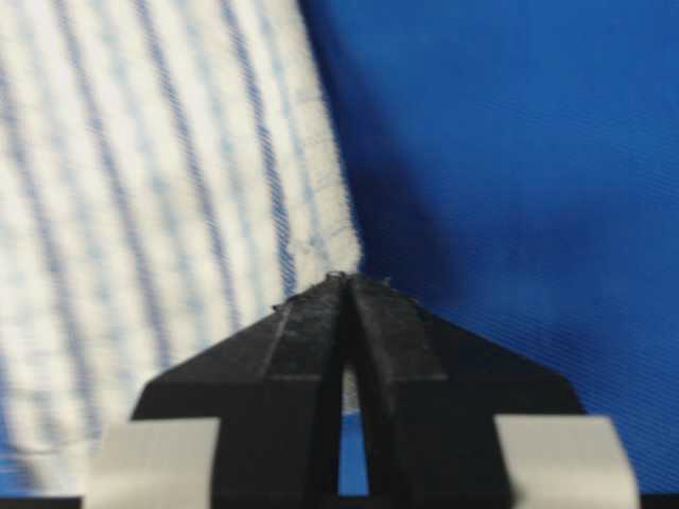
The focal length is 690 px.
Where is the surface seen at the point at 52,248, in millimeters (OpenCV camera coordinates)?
(-82, -5, 200)

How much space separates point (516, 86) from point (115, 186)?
4.62 inches

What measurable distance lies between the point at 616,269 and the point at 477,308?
0.04 m

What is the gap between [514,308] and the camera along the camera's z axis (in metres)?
0.19

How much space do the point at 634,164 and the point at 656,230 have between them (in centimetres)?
1.8

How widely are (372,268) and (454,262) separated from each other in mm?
23

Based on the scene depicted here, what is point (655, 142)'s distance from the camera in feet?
0.60

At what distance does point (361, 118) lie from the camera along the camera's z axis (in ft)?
0.66

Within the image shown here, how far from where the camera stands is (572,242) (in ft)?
0.60

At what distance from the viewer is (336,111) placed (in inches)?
7.90

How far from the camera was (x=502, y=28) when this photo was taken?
19.5 cm

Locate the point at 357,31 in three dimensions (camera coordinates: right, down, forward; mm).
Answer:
(6, -69, 204)

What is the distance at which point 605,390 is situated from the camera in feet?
0.58

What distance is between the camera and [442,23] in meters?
0.20

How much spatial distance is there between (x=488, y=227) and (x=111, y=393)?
116 mm

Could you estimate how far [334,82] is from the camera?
203 mm

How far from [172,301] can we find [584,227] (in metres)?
0.12

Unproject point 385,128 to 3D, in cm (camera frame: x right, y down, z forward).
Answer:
(1.5, -3.9, 19.8)
